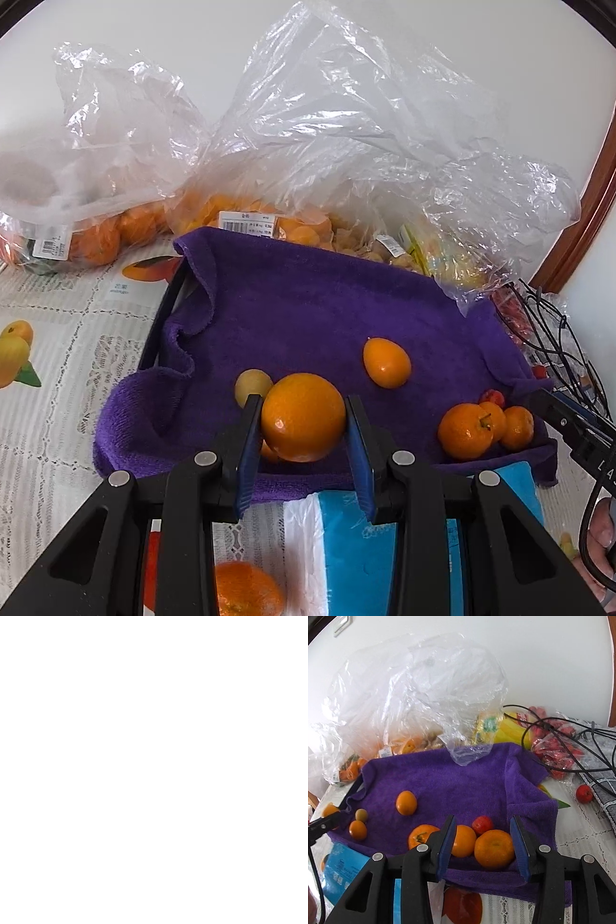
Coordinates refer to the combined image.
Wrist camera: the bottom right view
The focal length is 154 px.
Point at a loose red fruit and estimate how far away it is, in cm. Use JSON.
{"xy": [584, 793], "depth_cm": 18.1}
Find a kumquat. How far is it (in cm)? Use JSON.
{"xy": [406, 803], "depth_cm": 19.5}
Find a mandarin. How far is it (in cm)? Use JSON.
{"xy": [494, 848], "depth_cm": 13.2}
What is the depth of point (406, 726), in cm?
25.9
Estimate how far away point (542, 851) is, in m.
0.070
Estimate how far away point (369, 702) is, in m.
0.184
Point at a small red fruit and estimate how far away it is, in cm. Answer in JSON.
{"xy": [482, 825], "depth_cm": 16.3}
